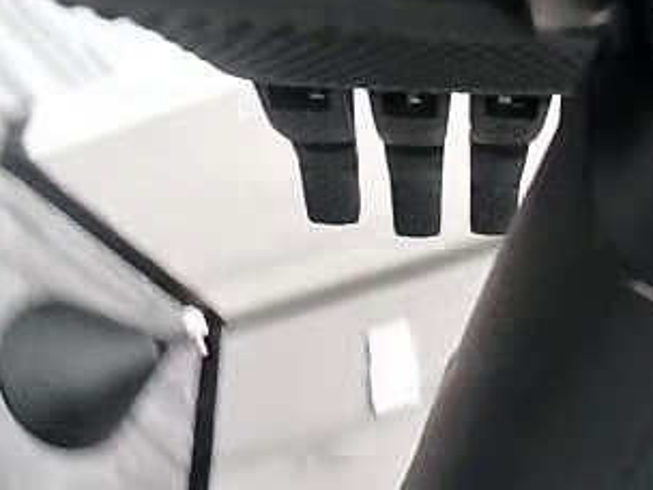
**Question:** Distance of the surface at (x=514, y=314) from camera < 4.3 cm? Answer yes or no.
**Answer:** no

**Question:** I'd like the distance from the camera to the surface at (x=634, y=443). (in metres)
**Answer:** 0.068 m

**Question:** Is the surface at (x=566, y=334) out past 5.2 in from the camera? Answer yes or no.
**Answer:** no

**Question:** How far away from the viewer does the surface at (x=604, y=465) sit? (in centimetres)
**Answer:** 7.2 cm

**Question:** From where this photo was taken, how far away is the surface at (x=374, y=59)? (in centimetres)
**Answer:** 7.3 cm

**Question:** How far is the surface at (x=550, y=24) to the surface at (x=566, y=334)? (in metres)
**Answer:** 0.032 m

